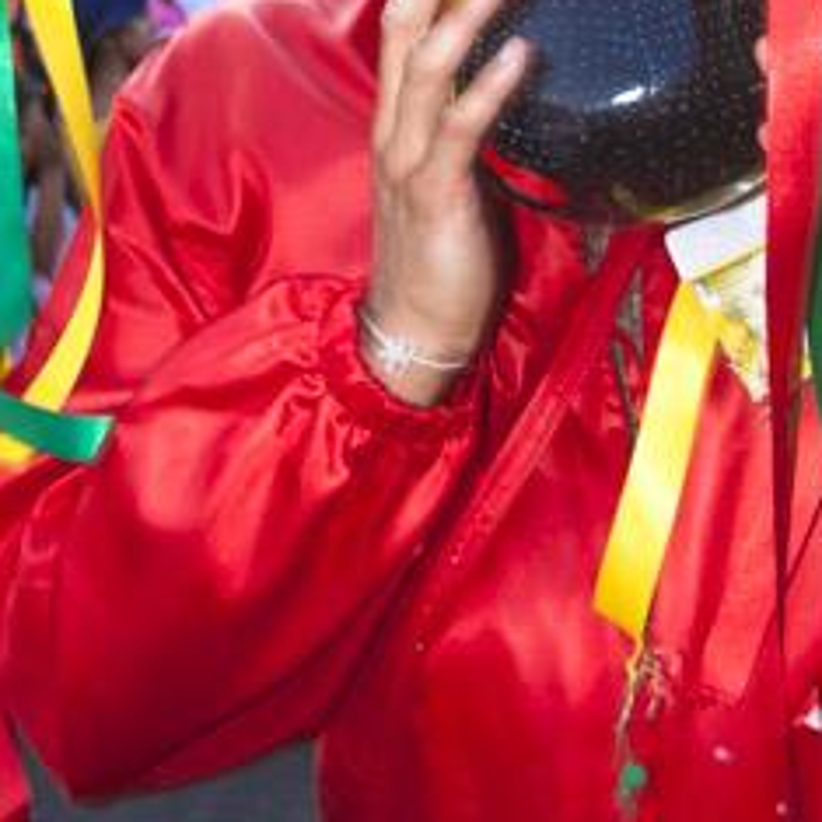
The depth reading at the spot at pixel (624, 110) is 4.6 feet.
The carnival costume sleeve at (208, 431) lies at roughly 4.9 feet from the camera.
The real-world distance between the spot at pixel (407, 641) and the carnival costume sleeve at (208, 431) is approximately 0.5 feet.
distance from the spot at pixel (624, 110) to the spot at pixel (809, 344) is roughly 0.4 feet
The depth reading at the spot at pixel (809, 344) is 4.5 feet.
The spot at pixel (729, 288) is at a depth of 5.0 feet.
